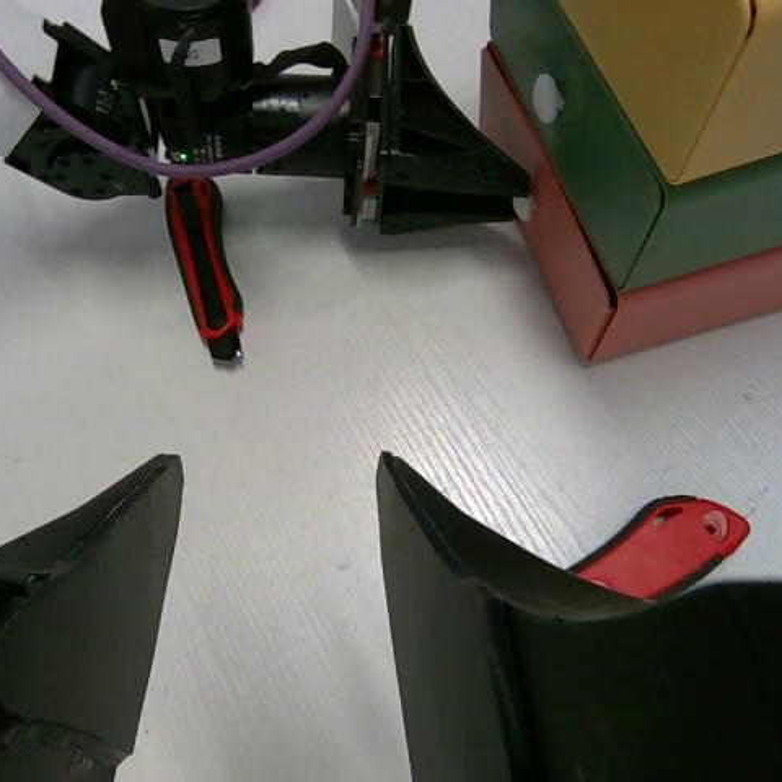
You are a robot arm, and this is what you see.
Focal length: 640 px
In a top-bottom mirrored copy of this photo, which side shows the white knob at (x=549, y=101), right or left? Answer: right
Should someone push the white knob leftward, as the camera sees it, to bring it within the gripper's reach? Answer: yes
